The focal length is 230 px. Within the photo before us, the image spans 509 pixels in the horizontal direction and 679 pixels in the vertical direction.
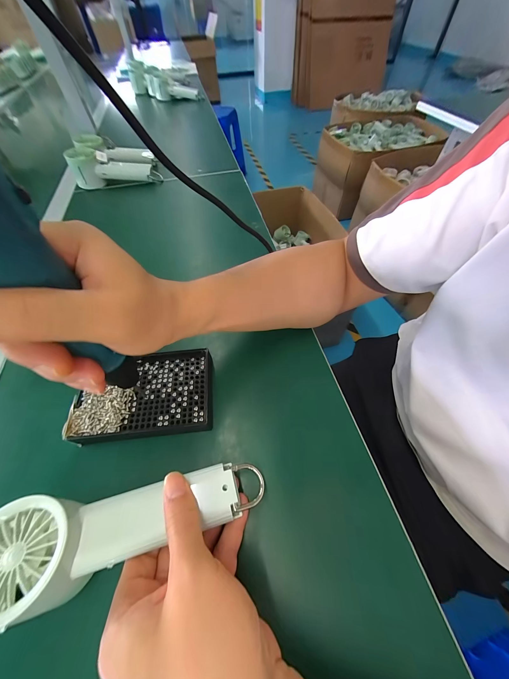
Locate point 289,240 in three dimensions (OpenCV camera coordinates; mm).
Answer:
(197, -555, 1315)

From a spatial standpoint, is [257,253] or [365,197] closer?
[257,253]

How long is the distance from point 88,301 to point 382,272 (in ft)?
0.84

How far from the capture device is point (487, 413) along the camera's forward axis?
23.7 centimetres

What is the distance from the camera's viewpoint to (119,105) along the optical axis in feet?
0.39

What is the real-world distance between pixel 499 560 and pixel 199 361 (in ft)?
1.41

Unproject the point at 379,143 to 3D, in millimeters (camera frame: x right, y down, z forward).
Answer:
(807, -1267, 1523)

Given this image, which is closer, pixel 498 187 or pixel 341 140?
pixel 498 187

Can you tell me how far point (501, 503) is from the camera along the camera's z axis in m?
0.22

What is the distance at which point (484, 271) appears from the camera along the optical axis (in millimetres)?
195

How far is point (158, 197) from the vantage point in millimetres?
608

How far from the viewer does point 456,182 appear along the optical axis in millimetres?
187

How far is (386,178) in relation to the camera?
1409 millimetres

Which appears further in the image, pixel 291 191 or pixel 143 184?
pixel 291 191

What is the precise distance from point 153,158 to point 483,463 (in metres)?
0.83

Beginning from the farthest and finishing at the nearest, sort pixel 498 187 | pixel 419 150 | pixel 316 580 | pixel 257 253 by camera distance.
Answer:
pixel 419 150 > pixel 257 253 > pixel 316 580 > pixel 498 187

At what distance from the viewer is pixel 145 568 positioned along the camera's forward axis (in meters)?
0.16

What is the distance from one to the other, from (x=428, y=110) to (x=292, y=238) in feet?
2.22

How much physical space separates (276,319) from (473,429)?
0.24 meters

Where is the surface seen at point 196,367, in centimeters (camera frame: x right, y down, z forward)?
(-6.7, 3.2, 27.3)

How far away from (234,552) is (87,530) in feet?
0.35

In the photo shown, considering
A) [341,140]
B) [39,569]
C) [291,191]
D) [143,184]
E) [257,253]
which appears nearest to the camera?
[39,569]

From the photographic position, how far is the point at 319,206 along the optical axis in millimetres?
1188
